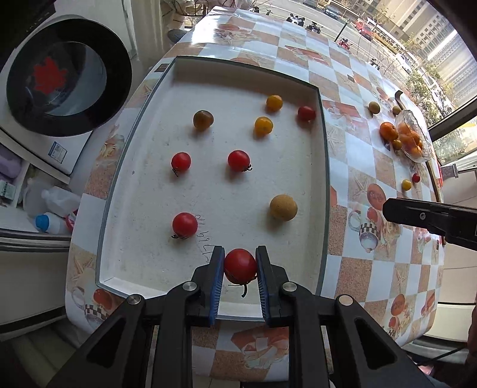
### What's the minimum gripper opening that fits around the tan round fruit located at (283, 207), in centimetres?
2.8 centimeters

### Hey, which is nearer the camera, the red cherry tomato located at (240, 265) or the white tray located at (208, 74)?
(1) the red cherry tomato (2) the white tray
1

